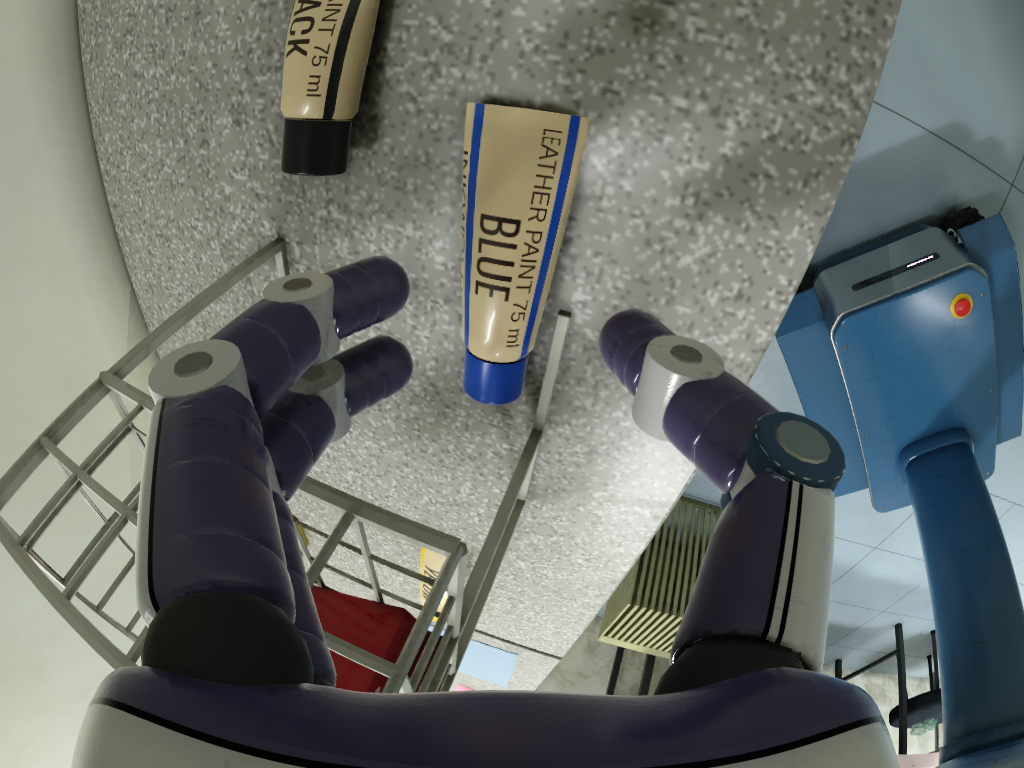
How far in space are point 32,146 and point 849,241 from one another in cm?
120.1

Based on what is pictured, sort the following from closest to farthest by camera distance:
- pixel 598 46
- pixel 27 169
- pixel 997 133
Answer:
pixel 598 46
pixel 27 169
pixel 997 133

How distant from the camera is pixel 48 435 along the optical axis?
0.413ft

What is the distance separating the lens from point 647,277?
0.194m

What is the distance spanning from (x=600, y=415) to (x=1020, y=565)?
2.299 meters

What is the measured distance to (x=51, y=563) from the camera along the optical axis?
277 millimetres

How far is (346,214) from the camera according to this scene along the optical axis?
0.220 meters

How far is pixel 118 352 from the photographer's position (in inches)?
12.98

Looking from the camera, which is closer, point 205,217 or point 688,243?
point 688,243

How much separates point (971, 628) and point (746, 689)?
0.840m

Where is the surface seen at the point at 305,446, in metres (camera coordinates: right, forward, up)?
(-0.044, 0.098, -0.013)

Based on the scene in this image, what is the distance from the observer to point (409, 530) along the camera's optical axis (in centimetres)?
12.7

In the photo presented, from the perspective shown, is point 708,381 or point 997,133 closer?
point 708,381

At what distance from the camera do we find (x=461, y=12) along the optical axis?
0.145 metres

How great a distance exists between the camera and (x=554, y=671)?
1.928 metres

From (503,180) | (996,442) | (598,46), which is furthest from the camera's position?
(996,442)

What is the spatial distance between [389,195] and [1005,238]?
985 mm

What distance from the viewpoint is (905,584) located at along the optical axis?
4.520 ft

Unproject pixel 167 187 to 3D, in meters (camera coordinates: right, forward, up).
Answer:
(-0.221, 0.243, 0.126)

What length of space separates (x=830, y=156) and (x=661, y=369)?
0.389ft

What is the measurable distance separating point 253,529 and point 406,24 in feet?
0.617

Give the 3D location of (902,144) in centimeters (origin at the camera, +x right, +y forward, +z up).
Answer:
(74.6, 64.9, 45.8)

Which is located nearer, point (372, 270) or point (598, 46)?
point (372, 270)
